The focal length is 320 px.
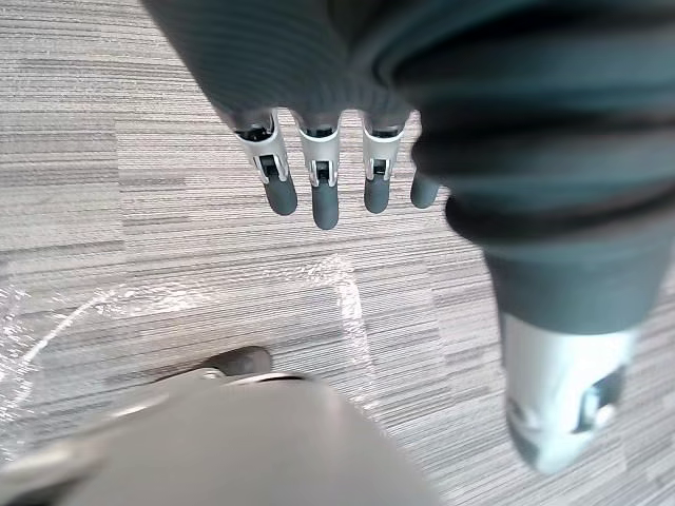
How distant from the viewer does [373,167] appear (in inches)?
5.84

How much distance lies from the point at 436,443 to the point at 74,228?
700mm

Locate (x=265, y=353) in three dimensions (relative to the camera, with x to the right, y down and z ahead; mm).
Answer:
(-132, 149, 517)

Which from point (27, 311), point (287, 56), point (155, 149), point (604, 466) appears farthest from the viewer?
point (604, 466)

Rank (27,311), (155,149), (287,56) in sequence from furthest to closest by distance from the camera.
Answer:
(155,149), (27,311), (287,56)

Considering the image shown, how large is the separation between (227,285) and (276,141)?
0.428m

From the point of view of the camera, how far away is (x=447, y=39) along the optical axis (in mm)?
50

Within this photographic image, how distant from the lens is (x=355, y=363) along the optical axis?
22.42 inches

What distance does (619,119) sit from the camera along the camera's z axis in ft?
0.152

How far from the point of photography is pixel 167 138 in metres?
0.512

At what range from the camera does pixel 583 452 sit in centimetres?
73.9

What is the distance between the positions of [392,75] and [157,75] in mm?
620

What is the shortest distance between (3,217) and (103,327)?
0.199m

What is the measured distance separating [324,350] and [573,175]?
0.536 metres

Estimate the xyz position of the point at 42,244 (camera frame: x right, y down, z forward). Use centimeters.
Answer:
(-42.3, -2.5, 44.2)

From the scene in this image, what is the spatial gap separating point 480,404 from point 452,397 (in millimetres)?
70

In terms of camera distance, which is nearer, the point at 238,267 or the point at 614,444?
the point at 238,267

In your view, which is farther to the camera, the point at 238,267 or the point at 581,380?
the point at 238,267

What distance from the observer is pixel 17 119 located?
1.476 ft

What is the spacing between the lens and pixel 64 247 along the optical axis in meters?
0.450

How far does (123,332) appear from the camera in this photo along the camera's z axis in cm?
46.0

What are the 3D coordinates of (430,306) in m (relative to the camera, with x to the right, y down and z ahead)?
(0.170, 0.088, 0.640)

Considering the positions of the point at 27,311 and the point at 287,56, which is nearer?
the point at 287,56
